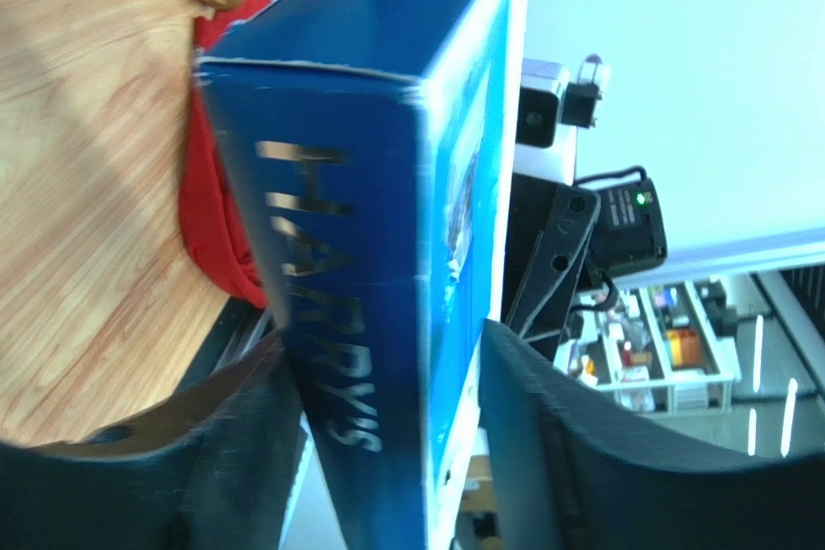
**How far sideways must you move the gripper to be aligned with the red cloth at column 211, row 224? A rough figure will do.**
5 in to the left

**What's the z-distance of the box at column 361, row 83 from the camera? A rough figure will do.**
Approx. 3 in

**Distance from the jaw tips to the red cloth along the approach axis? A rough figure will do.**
Approx. 7 in

